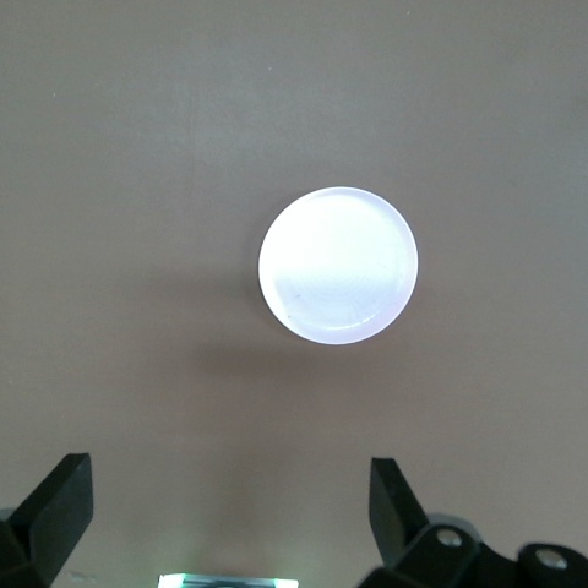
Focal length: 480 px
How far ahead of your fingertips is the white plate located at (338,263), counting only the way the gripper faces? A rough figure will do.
about 41 cm
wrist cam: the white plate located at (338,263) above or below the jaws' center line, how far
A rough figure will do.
up by 5 cm
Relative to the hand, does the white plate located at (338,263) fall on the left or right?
right
